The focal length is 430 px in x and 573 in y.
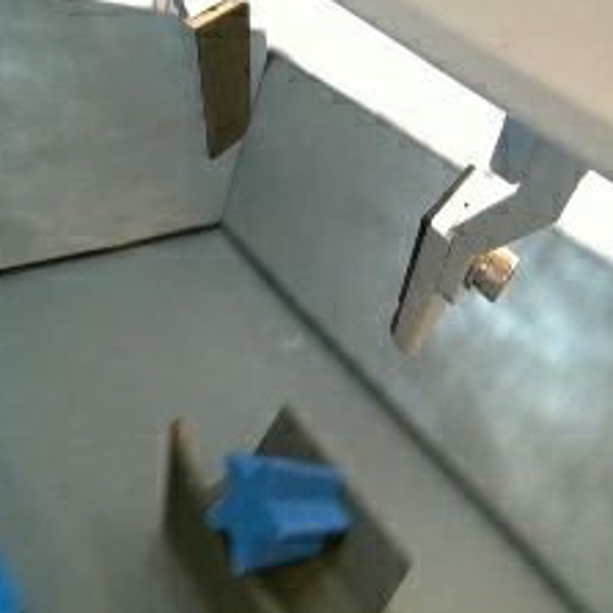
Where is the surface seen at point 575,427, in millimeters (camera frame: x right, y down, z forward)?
(220, 74, 363)

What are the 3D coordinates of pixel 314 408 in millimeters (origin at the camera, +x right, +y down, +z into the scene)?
(7, 69, 392)

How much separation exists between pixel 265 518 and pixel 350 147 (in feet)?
1.282

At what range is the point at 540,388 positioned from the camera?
14.95 inches

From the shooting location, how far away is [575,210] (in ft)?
1.566

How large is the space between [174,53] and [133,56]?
2.13 inches

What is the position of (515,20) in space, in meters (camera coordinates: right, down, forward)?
(0.031, -0.032, 0.065)

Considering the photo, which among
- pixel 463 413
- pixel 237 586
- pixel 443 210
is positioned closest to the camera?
pixel 443 210

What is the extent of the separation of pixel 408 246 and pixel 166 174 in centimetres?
28.3

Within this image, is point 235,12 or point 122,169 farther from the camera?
point 122,169

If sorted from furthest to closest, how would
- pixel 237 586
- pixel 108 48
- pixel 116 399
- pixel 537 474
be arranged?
1. pixel 108 48
2. pixel 537 474
3. pixel 116 399
4. pixel 237 586

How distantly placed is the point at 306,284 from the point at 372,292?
0.074 meters

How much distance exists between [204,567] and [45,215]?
12.35 inches

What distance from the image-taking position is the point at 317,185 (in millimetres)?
517

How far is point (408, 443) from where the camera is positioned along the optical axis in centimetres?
39.7

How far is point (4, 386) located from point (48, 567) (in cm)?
12.4

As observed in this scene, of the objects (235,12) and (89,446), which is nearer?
(235,12)

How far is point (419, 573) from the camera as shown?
31.3cm

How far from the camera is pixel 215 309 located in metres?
0.443

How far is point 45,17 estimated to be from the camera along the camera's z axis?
41.7 cm

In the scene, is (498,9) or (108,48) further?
(108,48)

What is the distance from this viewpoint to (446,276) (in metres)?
0.106

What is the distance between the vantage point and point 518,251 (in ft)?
1.387
